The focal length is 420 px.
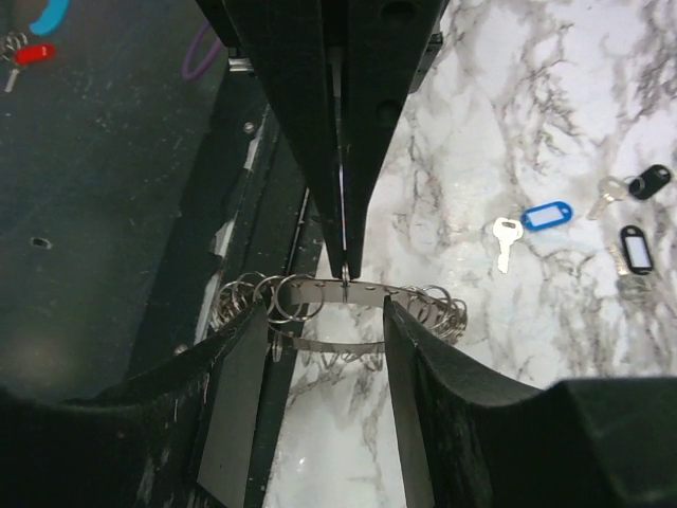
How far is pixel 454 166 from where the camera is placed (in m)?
0.416

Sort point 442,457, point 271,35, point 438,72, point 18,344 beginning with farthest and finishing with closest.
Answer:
point 438,72 > point 18,344 > point 271,35 > point 442,457

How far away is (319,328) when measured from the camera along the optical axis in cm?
37.4

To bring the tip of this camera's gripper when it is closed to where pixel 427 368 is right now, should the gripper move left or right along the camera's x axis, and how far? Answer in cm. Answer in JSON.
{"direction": "right", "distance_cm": 2.4}

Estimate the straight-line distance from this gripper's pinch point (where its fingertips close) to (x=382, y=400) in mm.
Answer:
229

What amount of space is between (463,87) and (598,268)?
229mm

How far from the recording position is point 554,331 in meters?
0.357

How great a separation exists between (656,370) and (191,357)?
1.280 ft

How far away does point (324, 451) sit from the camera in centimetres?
34.1

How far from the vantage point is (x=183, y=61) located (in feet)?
1.593

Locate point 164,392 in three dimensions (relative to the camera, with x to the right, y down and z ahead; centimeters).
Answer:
(-3.2, 2.4, 7.4)

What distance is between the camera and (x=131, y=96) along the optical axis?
1.559 ft

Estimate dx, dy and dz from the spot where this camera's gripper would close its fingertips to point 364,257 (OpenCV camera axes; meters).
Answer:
(0.028, -0.018, 0.244)

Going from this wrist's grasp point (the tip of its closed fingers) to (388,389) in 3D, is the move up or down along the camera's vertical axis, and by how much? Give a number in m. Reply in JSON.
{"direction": "down", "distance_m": 0.094}

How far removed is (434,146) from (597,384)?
41.7 centimetres

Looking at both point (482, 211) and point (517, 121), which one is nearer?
point (482, 211)

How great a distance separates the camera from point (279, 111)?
119mm

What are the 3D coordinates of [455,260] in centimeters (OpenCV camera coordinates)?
(10.5, 0.4, 38.4)

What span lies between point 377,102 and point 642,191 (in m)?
0.384

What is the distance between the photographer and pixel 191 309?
38.8 cm

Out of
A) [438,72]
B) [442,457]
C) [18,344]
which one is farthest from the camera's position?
[438,72]

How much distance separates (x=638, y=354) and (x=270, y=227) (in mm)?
345

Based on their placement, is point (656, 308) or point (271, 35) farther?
point (656, 308)

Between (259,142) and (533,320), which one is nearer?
(533,320)

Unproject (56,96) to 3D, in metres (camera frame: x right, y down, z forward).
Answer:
(-0.335, -0.188, 0.483)

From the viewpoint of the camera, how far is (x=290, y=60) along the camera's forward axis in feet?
0.341

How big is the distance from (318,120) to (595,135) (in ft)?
1.316
